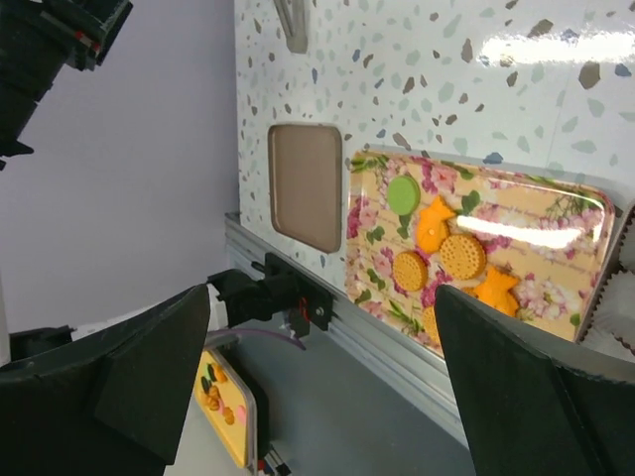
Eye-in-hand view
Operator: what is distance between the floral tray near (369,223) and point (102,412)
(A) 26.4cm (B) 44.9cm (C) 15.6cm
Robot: B
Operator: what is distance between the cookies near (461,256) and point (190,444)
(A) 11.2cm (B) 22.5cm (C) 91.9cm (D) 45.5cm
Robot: C
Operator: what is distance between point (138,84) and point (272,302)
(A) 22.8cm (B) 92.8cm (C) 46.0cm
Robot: C
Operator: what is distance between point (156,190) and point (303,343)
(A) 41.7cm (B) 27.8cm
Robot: A
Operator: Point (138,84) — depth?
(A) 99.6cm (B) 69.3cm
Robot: B
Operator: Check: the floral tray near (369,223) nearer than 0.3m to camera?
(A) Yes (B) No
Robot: B
